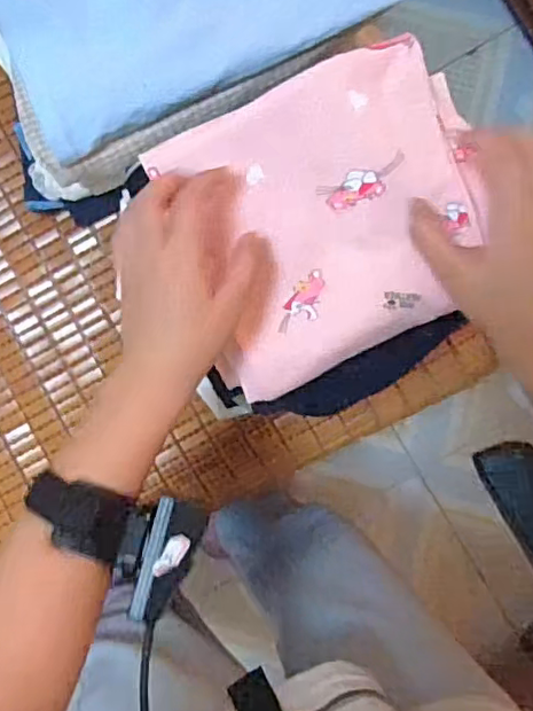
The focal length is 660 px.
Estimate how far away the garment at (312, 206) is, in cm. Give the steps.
Opposite edges: (218, 369), (482, 236)
Actual size ≈ 20.3 cm
Size in pixels = √((482 − 218)² + (369 − 236)²) = 296 px
Depth = focal length × actual size ÷ size in pixels = 660 × 20.3 ÷ 296 = 45.3 cm
